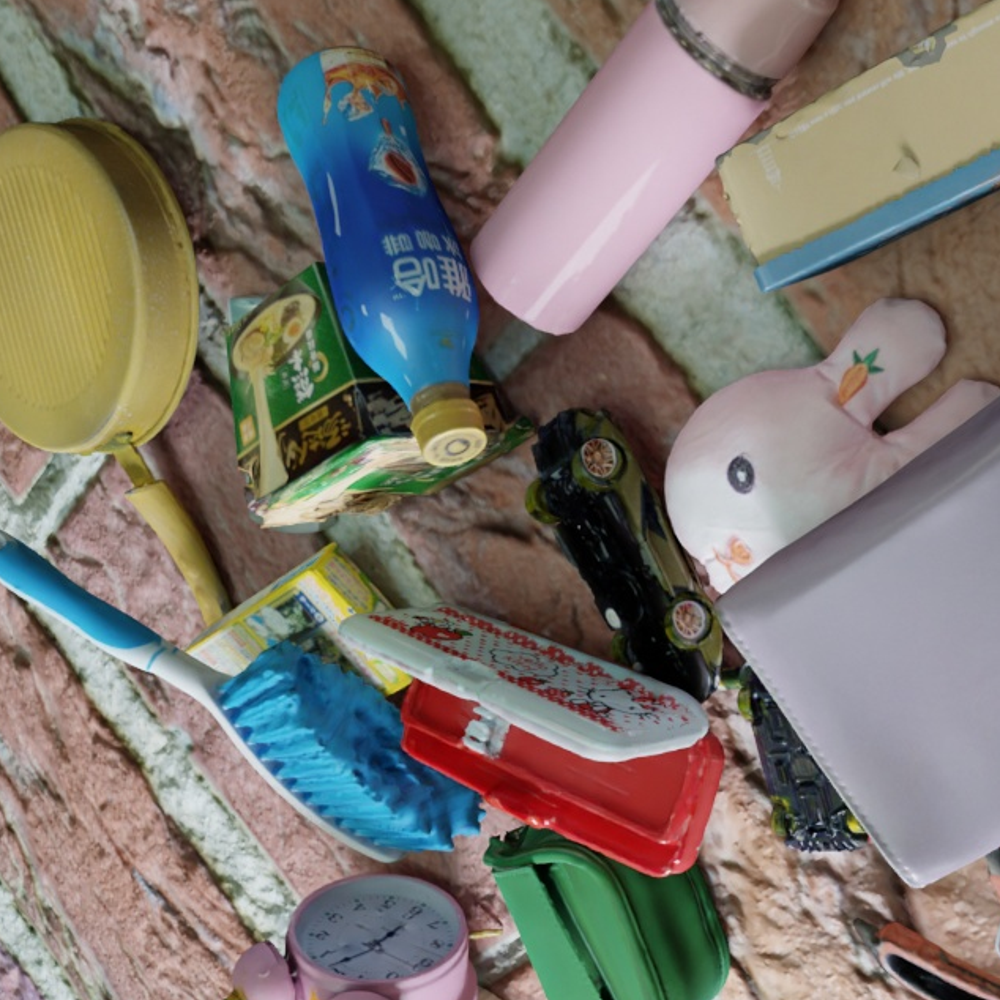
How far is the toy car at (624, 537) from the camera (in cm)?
70.6
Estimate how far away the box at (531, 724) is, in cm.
71.6
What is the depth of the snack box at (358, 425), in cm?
73.4
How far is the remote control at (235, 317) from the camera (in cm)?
82.2
